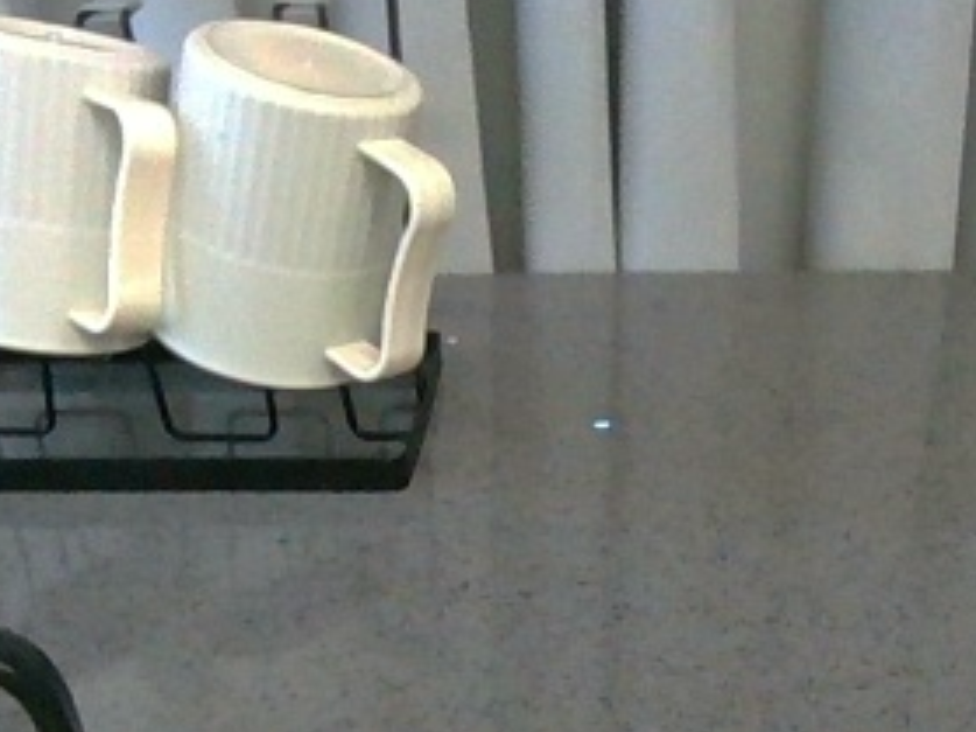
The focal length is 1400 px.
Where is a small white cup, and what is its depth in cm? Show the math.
Pixel: (47, 127)
Opposite edges: (35, 350), (52, 25)
Apparent span = √((52 − 35)² + (350 − 25)²) = 325 px
Actual span ≈ 10.1 cm
Depth = focal length × actual span ÷ apparent span = 1400 × 10.1 ÷ 325 = 43.5 cm
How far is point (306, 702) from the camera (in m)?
0.393
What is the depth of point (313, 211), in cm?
42.7
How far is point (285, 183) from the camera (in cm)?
42.2
